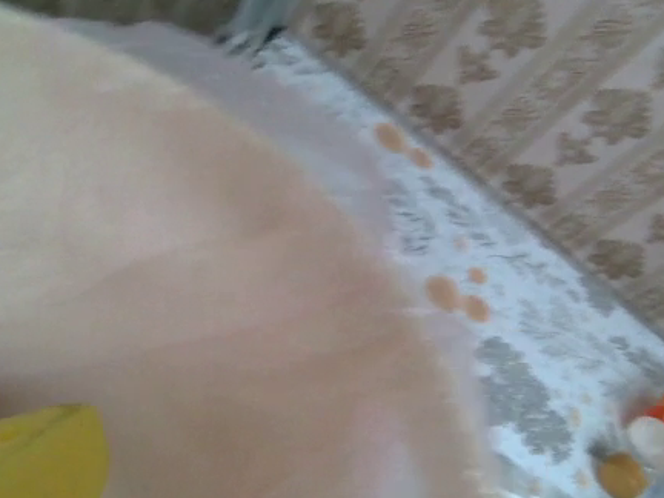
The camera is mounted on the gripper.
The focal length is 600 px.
Based on this photo, what's the distance between the surface at (151, 100) and the surface at (486, 179)? In millimeters, please.
580

what is distance of the surface at (363, 188) to the camera
In millimeters, please.
179

the depth at the surface at (486, 179)? In millimeters, please.
700

Has the surface at (151, 100) got more than 400 mm of space between it and the camera?
no

